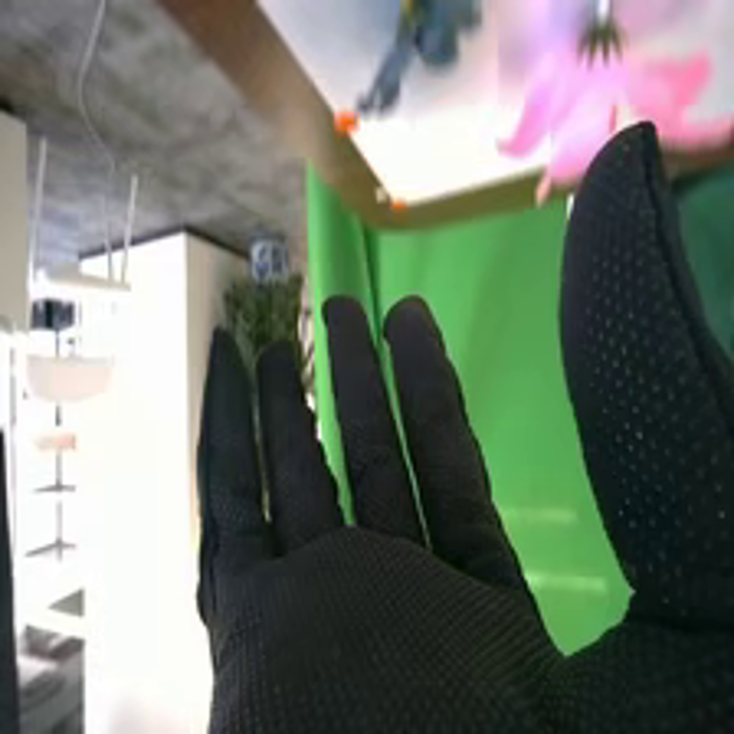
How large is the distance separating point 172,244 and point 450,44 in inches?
128.16

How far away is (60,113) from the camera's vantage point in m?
1.79

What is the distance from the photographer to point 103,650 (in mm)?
2943

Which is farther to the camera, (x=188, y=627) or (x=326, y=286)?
(x=188, y=627)

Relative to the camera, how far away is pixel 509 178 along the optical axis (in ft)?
0.76

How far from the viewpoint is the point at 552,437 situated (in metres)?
1.11

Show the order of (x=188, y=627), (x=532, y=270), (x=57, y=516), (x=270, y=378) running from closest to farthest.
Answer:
(x=270, y=378)
(x=532, y=270)
(x=188, y=627)
(x=57, y=516)

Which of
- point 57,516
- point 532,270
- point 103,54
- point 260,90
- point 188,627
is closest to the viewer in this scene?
point 260,90

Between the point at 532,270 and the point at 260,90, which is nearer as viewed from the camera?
the point at 260,90

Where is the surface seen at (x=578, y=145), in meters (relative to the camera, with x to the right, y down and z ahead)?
(0.103, -0.061, 0.182)

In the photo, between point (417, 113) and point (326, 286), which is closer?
point (417, 113)

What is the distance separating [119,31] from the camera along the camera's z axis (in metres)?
1.42

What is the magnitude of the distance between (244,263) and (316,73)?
3.48 m

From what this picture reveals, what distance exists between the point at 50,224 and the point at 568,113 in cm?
366.6

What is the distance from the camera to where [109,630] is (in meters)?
2.94

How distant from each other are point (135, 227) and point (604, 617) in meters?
3.18

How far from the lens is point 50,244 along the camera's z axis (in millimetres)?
3066

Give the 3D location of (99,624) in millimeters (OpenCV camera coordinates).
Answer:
(-2188, 1182, 2964)

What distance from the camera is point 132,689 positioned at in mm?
2866

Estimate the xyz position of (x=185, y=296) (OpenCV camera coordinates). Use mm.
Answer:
(-1442, -297, 2867)

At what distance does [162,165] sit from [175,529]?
156.9cm

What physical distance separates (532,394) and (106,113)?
6.663 feet

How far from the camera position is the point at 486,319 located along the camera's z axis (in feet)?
3.95
